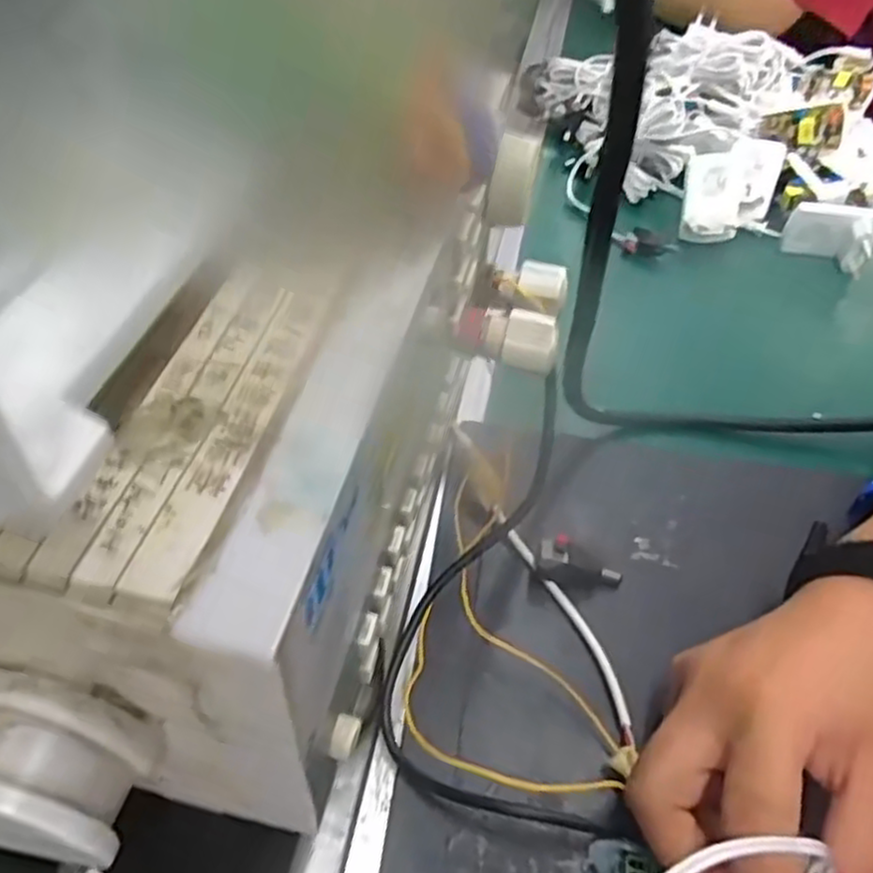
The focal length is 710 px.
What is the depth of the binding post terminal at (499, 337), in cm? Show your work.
Edges: (455, 322), (558, 350)
Physical size ≈ 3.6 cm
Apparent size = √((558 - 455)² + (350 - 322)²) = 107 px
Distance = focal length · physical size / apparent size = 710 · 3.6 / 107 = 23.9 cm
